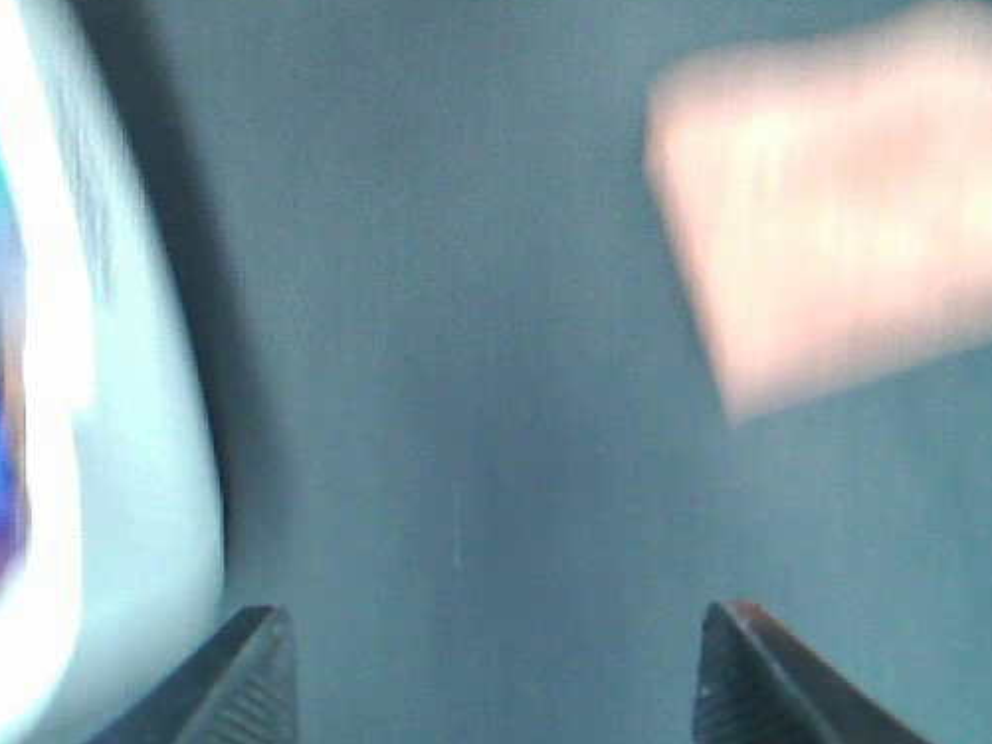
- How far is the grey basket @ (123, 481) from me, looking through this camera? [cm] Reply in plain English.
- About 31.0cm from the camera.
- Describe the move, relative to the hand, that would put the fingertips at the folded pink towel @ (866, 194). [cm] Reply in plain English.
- I'd say 17.8cm right, 0.7cm up and 36.1cm forward.
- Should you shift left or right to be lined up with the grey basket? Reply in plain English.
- From what I can see, left.
